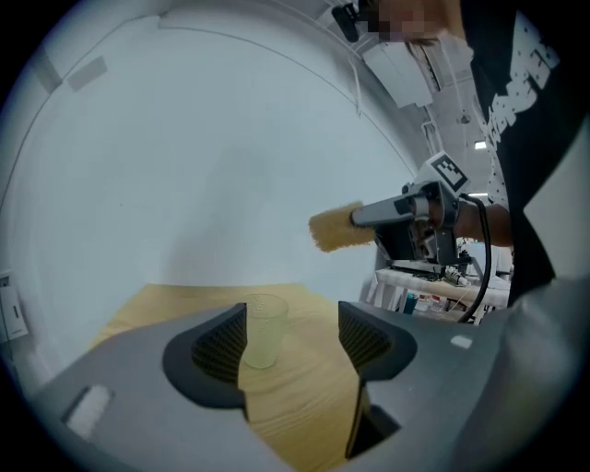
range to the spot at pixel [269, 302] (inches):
14.9
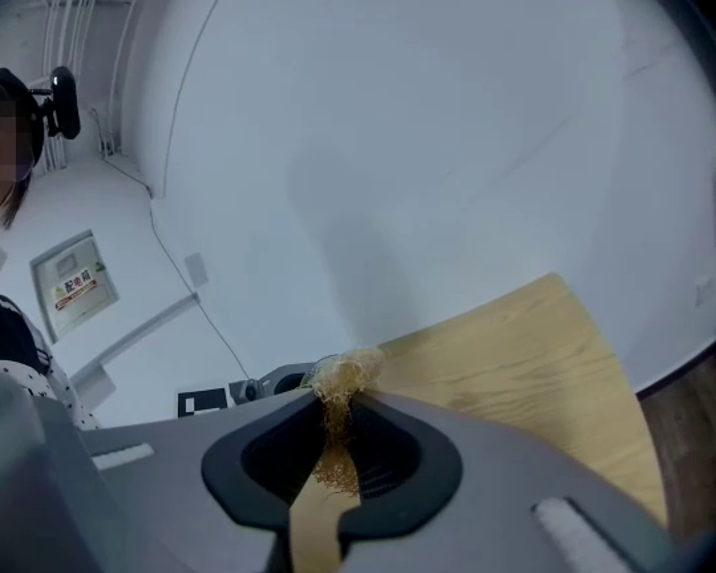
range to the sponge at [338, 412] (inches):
3.7
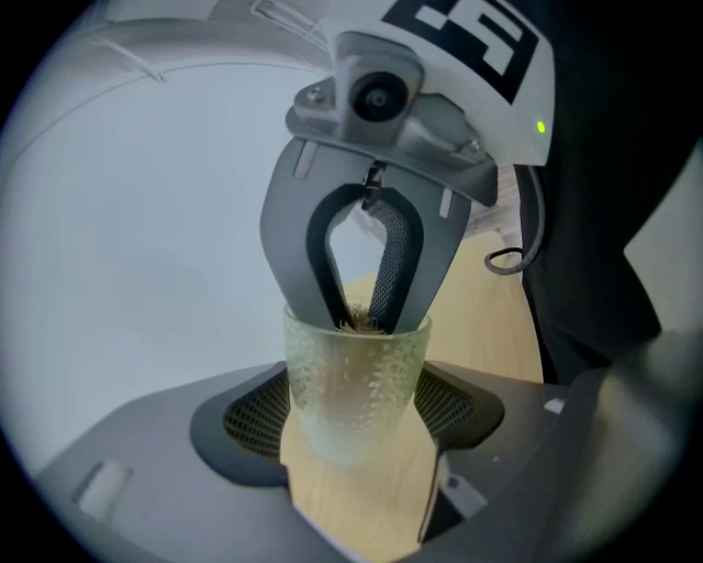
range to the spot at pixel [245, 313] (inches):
17.8
